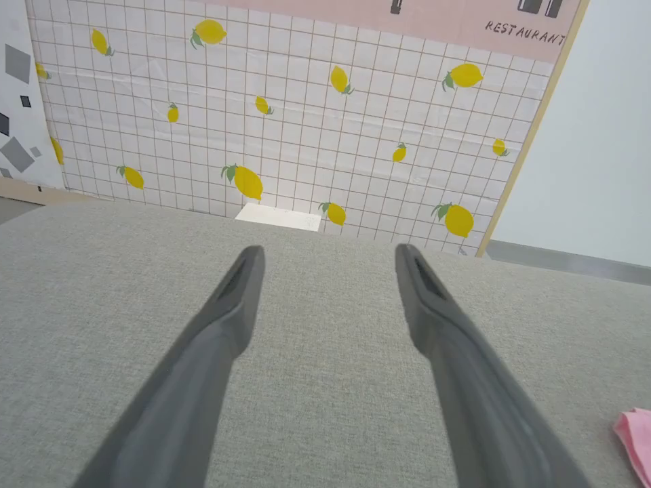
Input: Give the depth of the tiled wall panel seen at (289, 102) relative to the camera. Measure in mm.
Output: About 753 millimetres
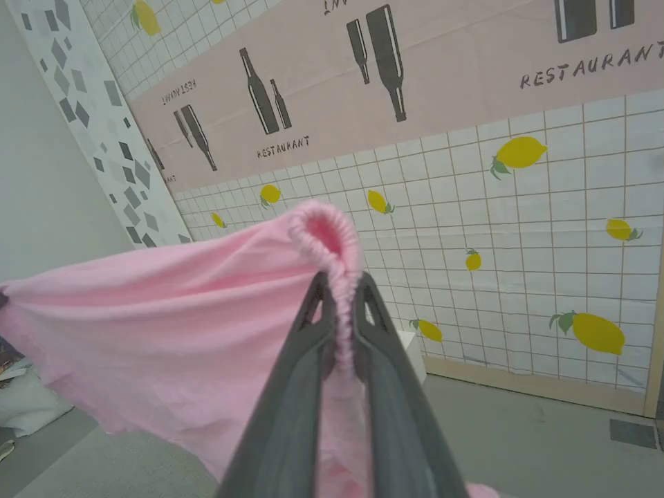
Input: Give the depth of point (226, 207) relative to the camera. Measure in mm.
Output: About 972 millimetres
